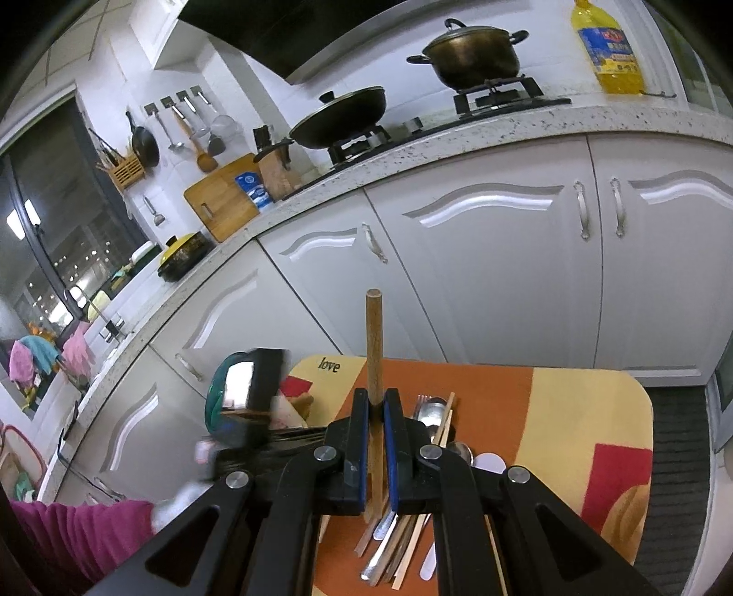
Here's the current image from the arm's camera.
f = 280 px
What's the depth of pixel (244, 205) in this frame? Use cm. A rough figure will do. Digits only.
104
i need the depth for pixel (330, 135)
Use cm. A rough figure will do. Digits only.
68
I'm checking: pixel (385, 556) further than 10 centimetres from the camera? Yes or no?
yes
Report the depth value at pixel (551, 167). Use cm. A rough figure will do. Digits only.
33
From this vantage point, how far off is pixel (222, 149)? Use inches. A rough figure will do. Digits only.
38
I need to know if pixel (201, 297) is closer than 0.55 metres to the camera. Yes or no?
no
